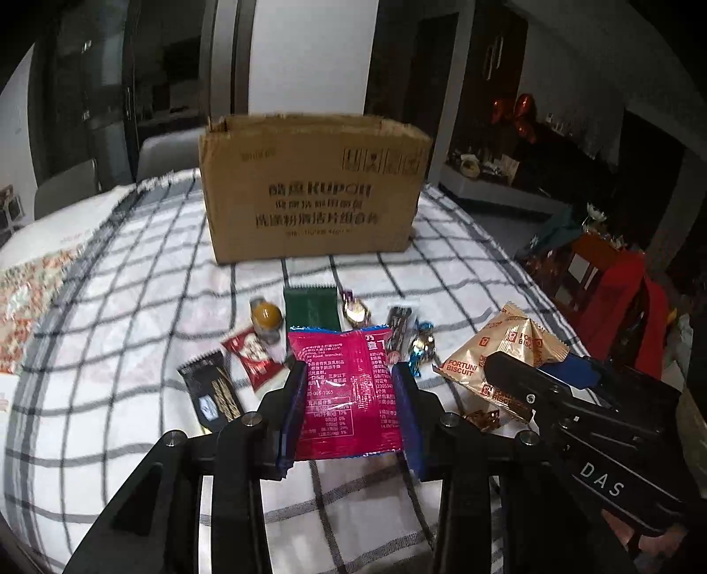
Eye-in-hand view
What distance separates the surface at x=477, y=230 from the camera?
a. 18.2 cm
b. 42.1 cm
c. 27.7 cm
b
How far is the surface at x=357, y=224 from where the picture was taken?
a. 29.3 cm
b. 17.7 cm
a
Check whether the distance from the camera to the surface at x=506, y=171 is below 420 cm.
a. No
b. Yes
b
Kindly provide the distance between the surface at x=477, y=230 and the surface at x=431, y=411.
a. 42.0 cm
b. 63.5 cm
a
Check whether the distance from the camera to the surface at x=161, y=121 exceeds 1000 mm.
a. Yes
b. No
a
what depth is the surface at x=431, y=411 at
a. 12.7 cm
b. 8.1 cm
b
